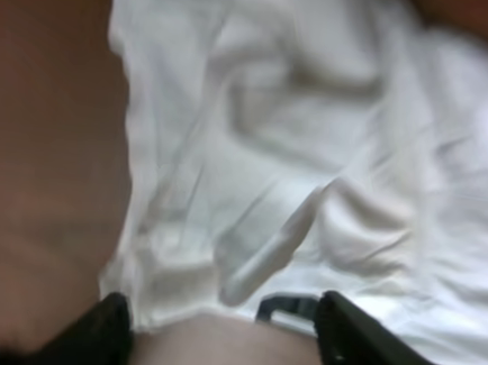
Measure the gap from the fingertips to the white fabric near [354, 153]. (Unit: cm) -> 14 cm from the fingertips.
